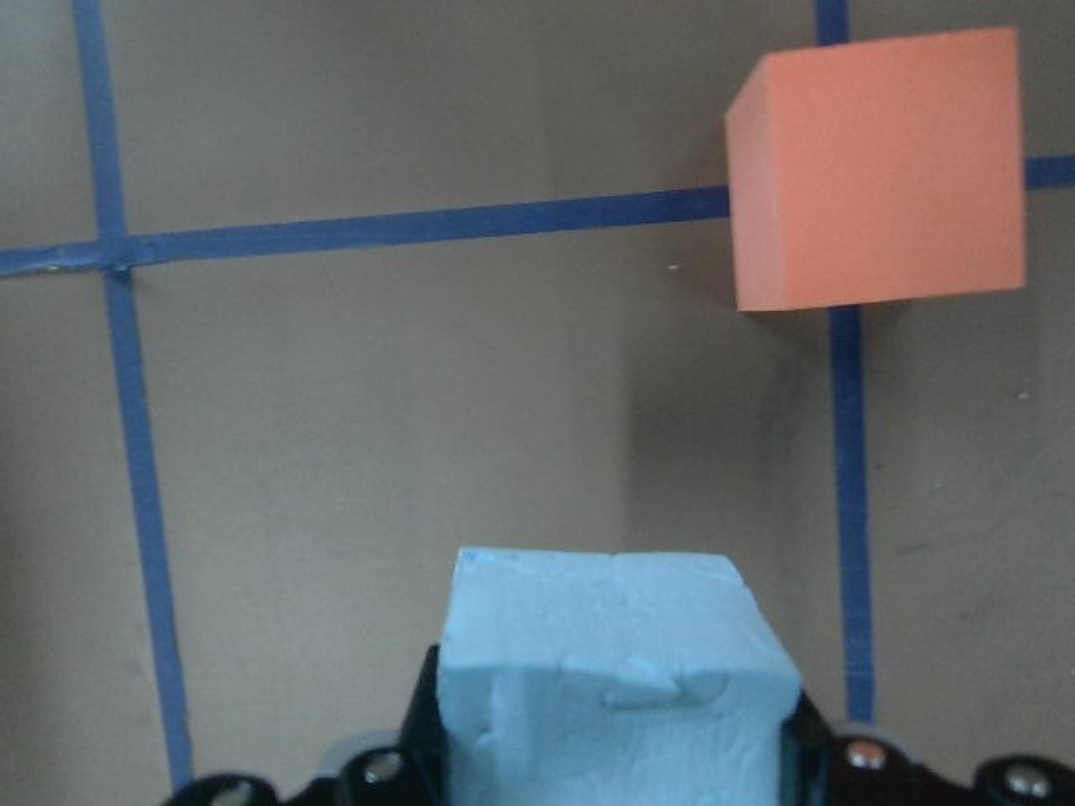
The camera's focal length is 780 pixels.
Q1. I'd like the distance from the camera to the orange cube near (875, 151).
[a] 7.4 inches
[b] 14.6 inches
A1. a

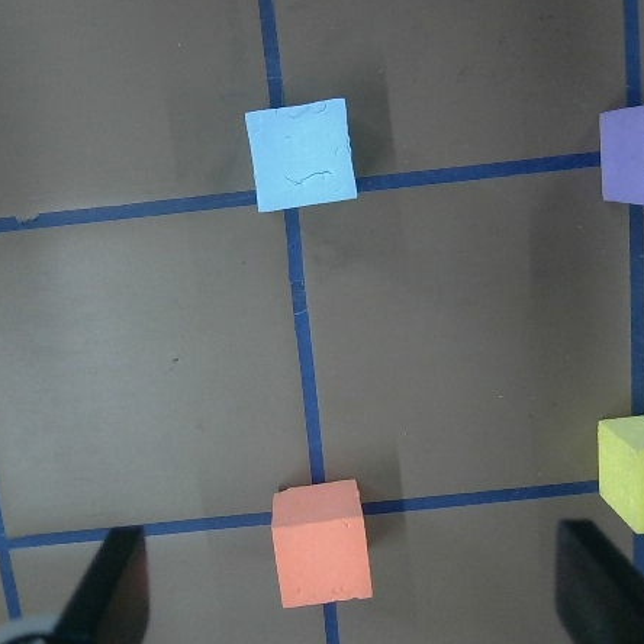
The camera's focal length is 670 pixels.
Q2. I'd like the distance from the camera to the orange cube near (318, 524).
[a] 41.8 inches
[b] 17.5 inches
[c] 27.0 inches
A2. b

